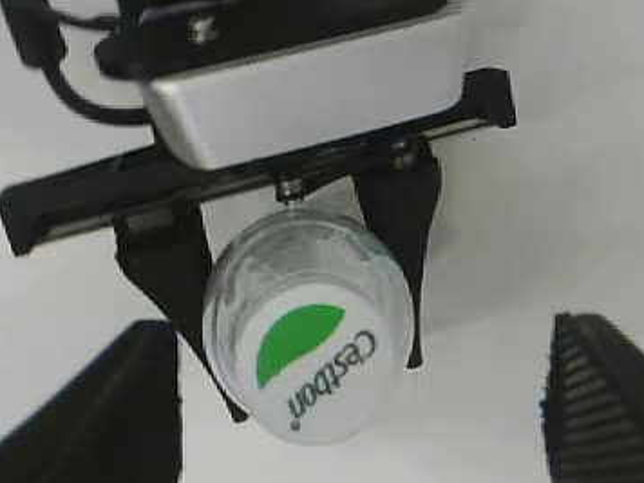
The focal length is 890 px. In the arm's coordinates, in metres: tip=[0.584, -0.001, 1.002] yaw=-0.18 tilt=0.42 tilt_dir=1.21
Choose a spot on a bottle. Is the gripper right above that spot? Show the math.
Bottle: at (308, 297)
Where the gripper would land: (344, 325)
Gap right in the picture ~ -0.006 m
Gap up in the picture ~ 0.005 m
Picture right, in the arm's axes = (cos(yaw), sin(yaw)) = (cos(-0.18), sin(-0.18)) = (0.984, -0.179)
Picture up, in the arm's axes = (-sin(yaw), cos(yaw)) = (0.179, 0.984)
Move = gap right * picture right + gap up * picture up = -0.006 * (0.984, -0.179) + 0.005 * (0.179, 0.984) = (-0.005, 0.006) m
Goal = tip + move = (0.584, -0.001) + (-0.005, 0.006) = (0.579, 0.005) m
Length of the move = sqrt((-0.005)**2 + 0.006**2) = 0.008 m
Lined up (within 0.02 m)? 0.008 < 0.02, so yes
